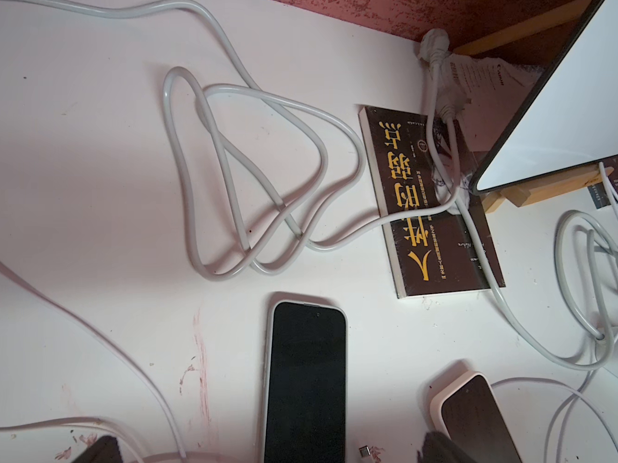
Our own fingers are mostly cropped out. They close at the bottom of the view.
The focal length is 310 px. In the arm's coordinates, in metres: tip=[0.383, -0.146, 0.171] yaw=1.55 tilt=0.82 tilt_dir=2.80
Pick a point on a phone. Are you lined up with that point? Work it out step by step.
Phone: pixel (303, 429)
Spot straight below the gripper: (204, 403)
Offset right in the image ≈ 0.078 m
Offset up in the image ≈ -0.018 m
Image right, in the arm's axes = (cos(yaw), sin(yaw)) = (cos(1.55), sin(1.55)) = (0.021, 1.000)
Image up, in the arm's axes = (-sin(yaw), cos(yaw)) = (-1.000, 0.021)
Move = offset right × image right + offset up × image up = 0.078 × (0.021, 1.000) + (-0.018) × (-1.000, 0.021) = (0.020, 0.078) m
Target = tip + move = (0.383, -0.146) + (0.020, 0.078) = (0.403, -0.068) m
Length of the move = √(0.020² + 0.078²) = 0.081 m
Lined up (within 0.02 m)? 0.081 ≥ 0.02, so no
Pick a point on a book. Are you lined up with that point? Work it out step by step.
Book: pixel (433, 255)
Spot straight below the gripper: (204, 403)
Offset right in the image ≈ 0.230 m
Offset up in the image ≈ 0.134 m
Image right, in the arm's axes = (cos(yaw), sin(yaw)) = (cos(1.55), sin(1.55)) = (0.021, 1.000)
Image up, in the arm's axes = (-sin(yaw), cos(yaw)) = (-1.000, 0.021)
Move = offset right × image right + offset up × image up = 0.230 × (0.021, 1.000) + 0.134 × (-1.000, 0.021) = (-0.129, 0.233) m
Target = tip + move = (0.383, -0.146) + (-0.129, 0.233) = (0.254, 0.087) m
Length of the move = √((-0.129)² + 0.233²) = 0.266 m
Lined up (within 0.02 m)? 0.266 ≥ 0.02, so no
